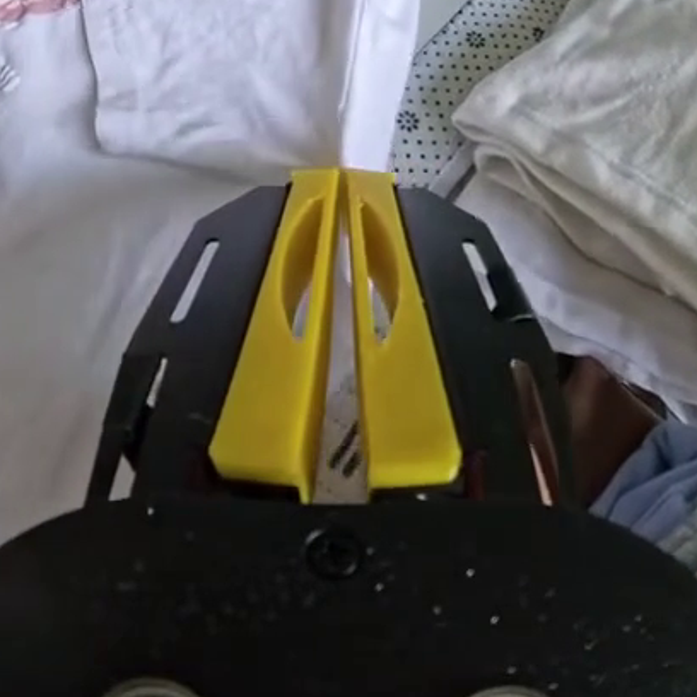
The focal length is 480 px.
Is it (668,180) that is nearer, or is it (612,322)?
(668,180)

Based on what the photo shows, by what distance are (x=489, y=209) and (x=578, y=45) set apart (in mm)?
90

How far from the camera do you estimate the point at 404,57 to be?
0.608ft

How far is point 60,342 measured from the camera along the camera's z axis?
7.10 inches

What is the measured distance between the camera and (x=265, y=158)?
7.21 inches

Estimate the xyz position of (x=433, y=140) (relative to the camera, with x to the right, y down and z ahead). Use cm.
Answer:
(3.9, -9.2, 20.2)

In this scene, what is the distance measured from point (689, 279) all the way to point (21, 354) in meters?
0.26

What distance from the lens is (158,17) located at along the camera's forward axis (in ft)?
0.57

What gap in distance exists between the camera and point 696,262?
0.14m

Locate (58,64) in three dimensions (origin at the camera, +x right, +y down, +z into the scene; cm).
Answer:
(-13.6, -12.0, 16.9)

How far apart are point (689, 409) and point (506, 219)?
0.13 m

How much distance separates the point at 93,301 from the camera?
18.1cm

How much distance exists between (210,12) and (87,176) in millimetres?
95

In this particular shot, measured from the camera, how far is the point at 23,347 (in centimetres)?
17.8

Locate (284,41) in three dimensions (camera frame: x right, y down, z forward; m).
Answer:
(-0.029, -0.133, 0.180)

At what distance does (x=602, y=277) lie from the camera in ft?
0.63

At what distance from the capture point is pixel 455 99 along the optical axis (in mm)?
202

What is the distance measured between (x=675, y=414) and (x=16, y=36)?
1.199 feet

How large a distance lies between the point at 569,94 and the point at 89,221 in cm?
21.1
